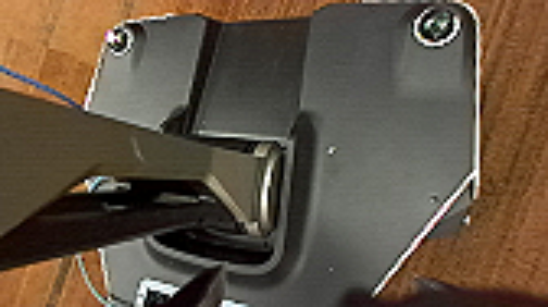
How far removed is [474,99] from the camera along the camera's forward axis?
368 mm

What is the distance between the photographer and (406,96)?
0.39 meters

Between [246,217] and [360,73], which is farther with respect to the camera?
[360,73]

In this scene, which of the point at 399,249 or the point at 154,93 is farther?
the point at 154,93

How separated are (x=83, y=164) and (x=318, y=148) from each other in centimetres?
29.5

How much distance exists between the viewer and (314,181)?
1.278 feet

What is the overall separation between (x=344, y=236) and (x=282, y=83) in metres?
0.26

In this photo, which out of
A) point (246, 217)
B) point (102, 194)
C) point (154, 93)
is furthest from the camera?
point (154, 93)

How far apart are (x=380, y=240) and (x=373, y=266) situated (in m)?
0.03

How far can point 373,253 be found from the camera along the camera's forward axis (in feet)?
1.16

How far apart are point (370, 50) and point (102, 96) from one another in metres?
0.48

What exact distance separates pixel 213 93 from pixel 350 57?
0.24 metres

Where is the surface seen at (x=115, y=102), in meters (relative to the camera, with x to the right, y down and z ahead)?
(-0.289, -0.093, 0.541)

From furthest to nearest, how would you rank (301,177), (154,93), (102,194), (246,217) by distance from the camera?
(154,93)
(301,177)
(246,217)
(102,194)

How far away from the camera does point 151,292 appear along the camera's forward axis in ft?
1.44

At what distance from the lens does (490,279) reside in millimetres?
564

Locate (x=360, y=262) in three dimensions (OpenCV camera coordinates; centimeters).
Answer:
(10.5, 13.2, 35.4)

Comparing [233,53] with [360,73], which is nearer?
[360,73]

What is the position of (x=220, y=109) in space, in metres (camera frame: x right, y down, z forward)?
(-0.091, -0.075, 0.502)

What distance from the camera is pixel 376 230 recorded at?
0.36 meters

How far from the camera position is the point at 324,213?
1.240 feet

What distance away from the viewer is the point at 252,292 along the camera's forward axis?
37.4 cm

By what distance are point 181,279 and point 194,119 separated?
0.25 meters
